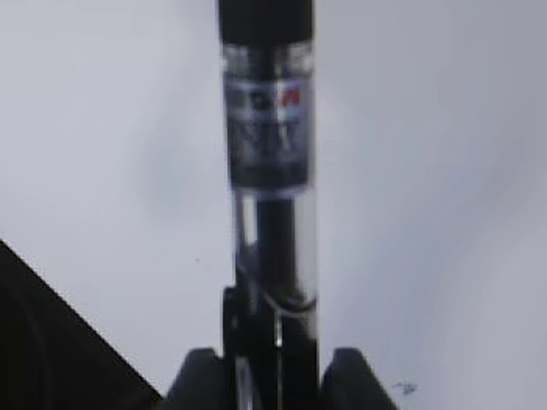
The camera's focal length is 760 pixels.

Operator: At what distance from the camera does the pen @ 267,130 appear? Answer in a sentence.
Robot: The pen @ 267,130 sits about 9.7 cm away.
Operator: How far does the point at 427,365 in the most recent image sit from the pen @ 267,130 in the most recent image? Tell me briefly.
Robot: Estimated: 21.7 cm.
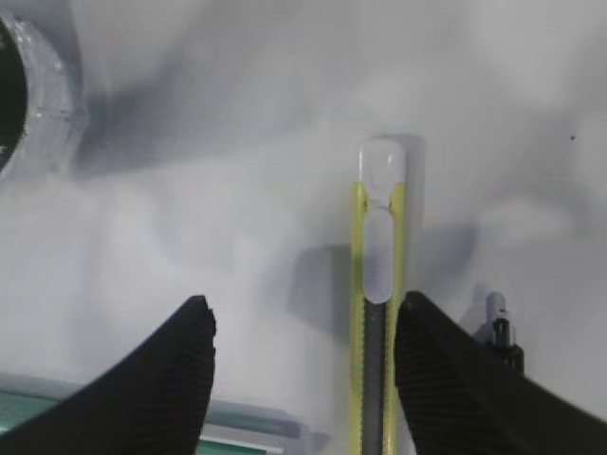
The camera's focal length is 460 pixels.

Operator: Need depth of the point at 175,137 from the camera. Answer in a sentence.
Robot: It's roughly 14.9 cm from the lens.
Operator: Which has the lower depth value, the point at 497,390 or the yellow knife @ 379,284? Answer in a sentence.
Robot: The point at 497,390 sits closer.
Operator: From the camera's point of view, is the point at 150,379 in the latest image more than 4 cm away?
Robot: Yes.
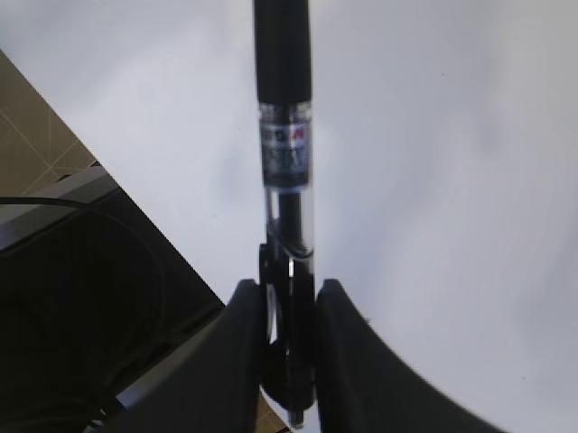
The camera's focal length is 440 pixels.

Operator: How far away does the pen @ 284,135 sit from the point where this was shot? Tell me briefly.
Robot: Close to 9.6 cm.
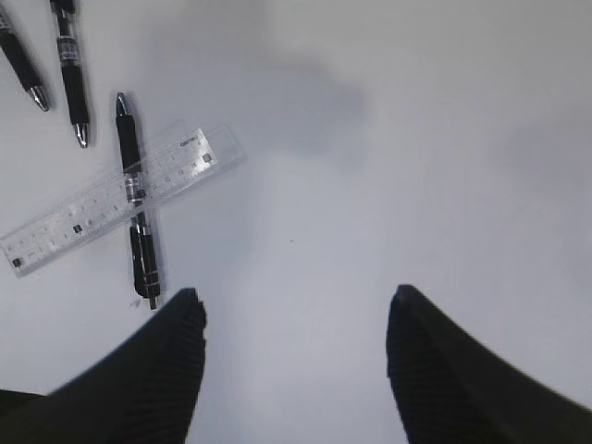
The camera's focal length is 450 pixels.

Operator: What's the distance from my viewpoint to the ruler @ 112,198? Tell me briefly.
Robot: Estimated at 30.5 cm.
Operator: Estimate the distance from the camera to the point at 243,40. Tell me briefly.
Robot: 31.2 cm, roughly.
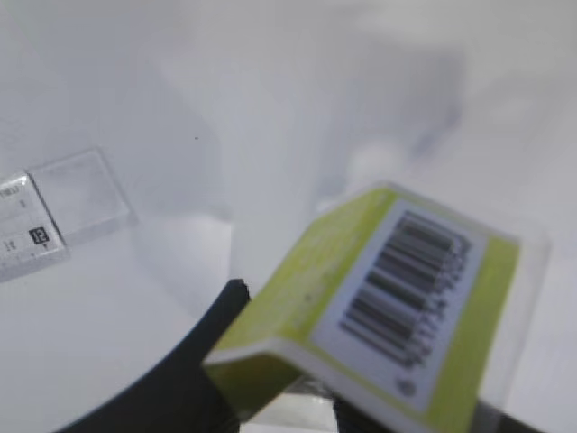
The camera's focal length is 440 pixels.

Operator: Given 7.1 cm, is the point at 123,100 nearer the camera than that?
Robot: No.
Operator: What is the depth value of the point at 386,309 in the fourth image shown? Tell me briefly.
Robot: Around 32.4 cm.
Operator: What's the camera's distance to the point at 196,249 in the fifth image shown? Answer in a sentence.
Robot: Its depth is about 16.5 cm.
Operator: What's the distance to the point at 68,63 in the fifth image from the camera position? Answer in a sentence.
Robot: It's about 14.0 cm away.
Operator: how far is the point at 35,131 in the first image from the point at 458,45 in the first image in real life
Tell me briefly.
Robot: About 16.7 cm.
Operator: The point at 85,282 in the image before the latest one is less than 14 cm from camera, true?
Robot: No.
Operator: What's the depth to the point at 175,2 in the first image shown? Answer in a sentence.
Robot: That's 29.3 cm.
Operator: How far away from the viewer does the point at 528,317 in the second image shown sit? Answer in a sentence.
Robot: The camera is 14.7 cm from the point at 528,317 in the second image shown.
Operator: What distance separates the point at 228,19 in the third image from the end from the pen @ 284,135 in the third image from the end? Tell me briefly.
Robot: Just about 25.6 cm.
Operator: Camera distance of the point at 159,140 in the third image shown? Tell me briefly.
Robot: 33.2 cm from the camera.
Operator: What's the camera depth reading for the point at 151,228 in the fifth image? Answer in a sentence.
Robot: The depth is 16.1 cm.
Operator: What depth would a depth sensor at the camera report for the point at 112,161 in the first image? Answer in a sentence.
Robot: I'd say 30.3 cm.
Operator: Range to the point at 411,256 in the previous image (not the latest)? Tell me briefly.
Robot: Roughly 32.3 cm from the viewpoint.
